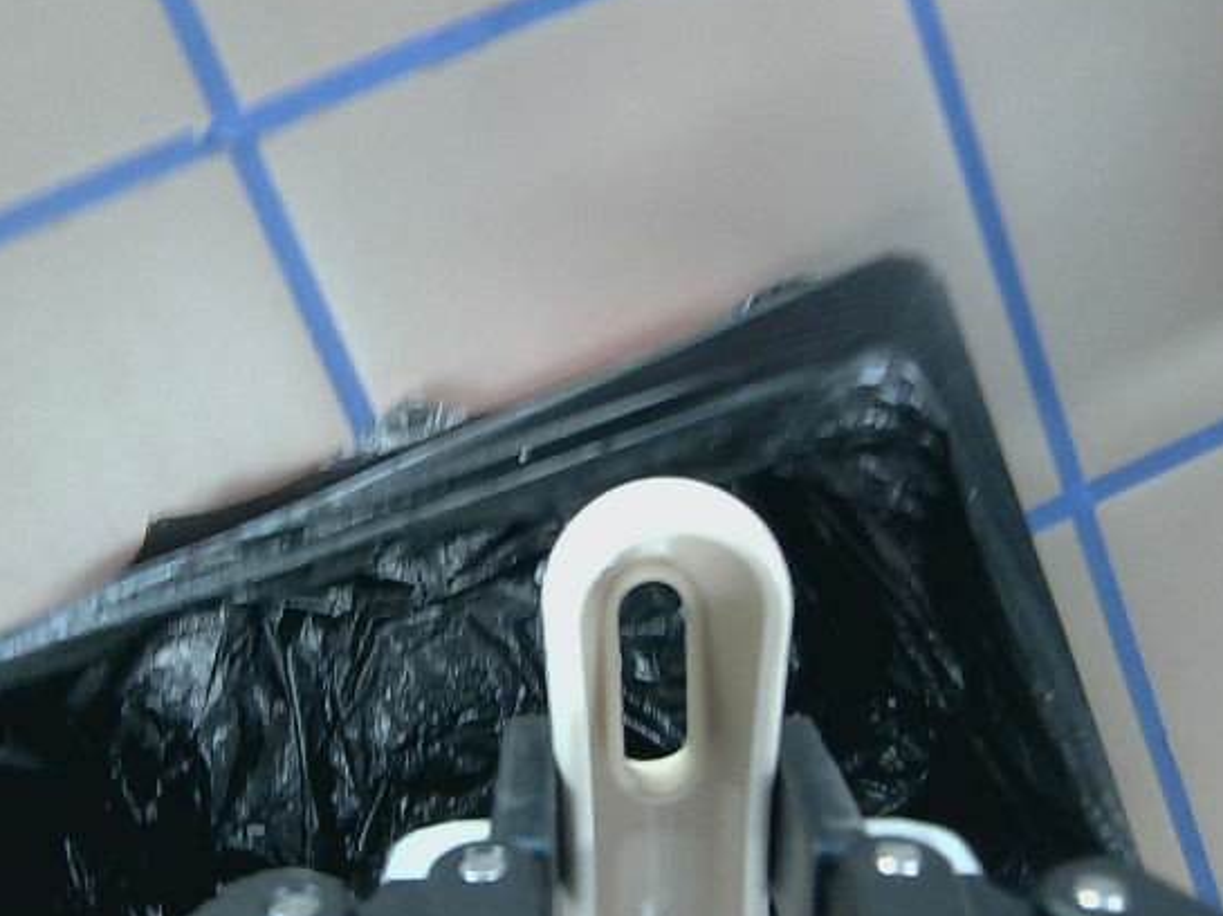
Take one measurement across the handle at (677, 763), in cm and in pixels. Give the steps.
True span ≈ 2.9 cm
Endpoints: (557, 763), (775, 763)
Apparent span = 775 - 557 = 218 px
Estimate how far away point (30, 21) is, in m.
0.333
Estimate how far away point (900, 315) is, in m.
0.280
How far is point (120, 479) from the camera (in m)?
0.357
